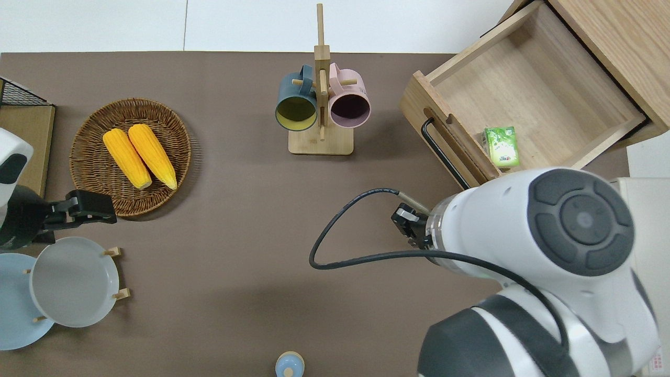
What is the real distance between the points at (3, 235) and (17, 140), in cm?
10.0
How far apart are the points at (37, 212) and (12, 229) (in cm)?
3.2
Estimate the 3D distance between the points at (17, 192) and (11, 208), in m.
0.022
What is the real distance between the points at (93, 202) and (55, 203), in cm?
3.7
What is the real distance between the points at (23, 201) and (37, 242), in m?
0.142
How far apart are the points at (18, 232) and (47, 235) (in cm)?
15.0
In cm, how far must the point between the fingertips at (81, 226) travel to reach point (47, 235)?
4.3
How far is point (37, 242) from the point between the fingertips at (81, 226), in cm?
5.2
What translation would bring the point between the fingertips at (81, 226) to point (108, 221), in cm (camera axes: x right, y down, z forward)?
4.9, -0.9, -1.7
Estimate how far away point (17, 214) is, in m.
0.371
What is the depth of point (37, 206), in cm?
40.0
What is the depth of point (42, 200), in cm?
41.1
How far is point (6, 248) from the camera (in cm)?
38.5
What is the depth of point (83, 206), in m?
0.427
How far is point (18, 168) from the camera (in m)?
0.353
